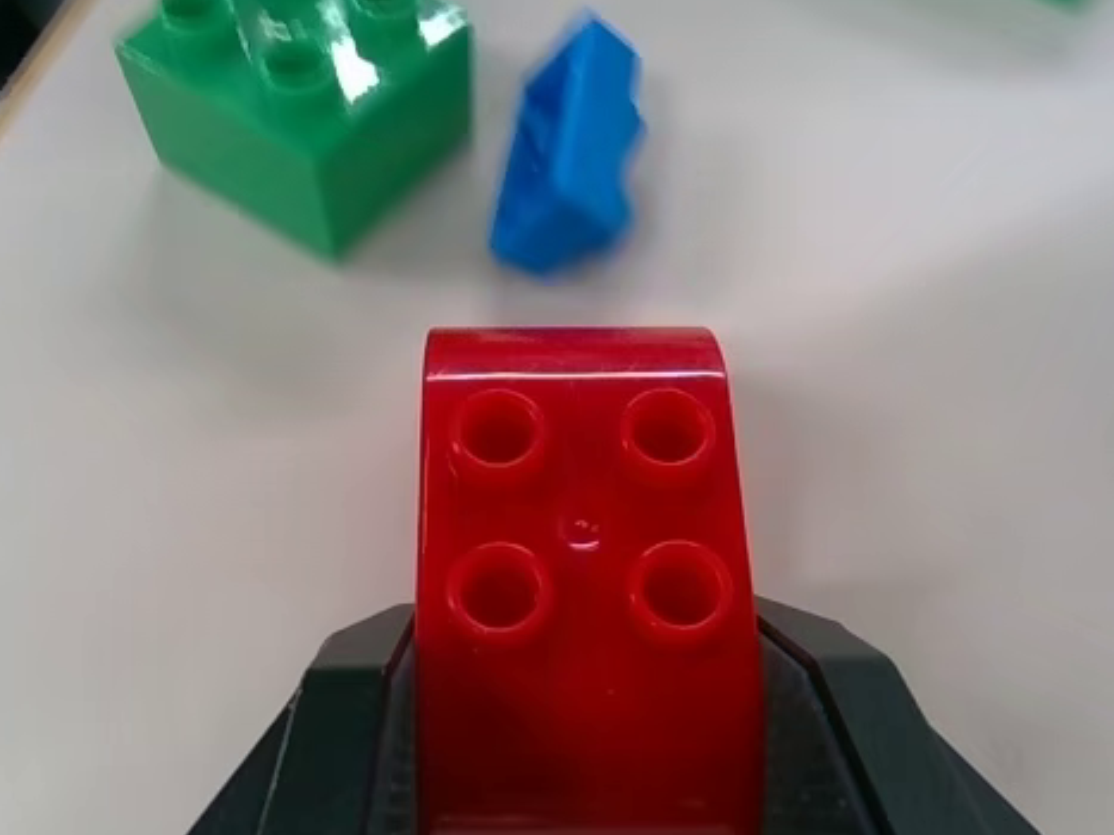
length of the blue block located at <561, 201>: 3 cm
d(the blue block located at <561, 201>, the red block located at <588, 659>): 6 cm
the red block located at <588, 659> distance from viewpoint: 8 cm
